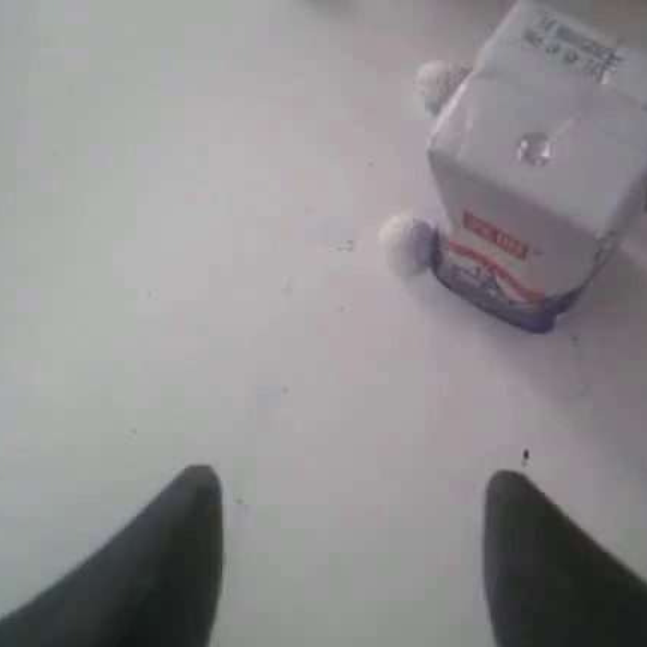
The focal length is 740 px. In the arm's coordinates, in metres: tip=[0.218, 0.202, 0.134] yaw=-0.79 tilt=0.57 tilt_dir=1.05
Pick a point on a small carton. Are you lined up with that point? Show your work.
Small carton: at (548, 179)
Where the gripper would land: (404, 497)
Error right in the image ≈ 0.036 m
Error up in the image ≈ 0.065 m
Image right, in the arm's axes = (cos(yaw), sin(yaw)) = (cos(-0.79), sin(-0.79)) = (0.704, -0.710)
Image up, in the arm's axes = (-sin(yaw), cos(yaw)) = (0.710, 0.704)
Move = error right * image right + error up * image up = 0.036 * (0.704, -0.710) + 0.065 * (0.710, 0.704) = (0.071, 0.020) m
Goal = tip + move = (0.218, 0.202) + (0.071, 0.020) = (0.289, 0.222) m
Length of the move = sqrt(0.071^2 + 0.020^2) = 0.074 m
Lined up (within 0.02 m)? 0.074 >= 0.02, so no
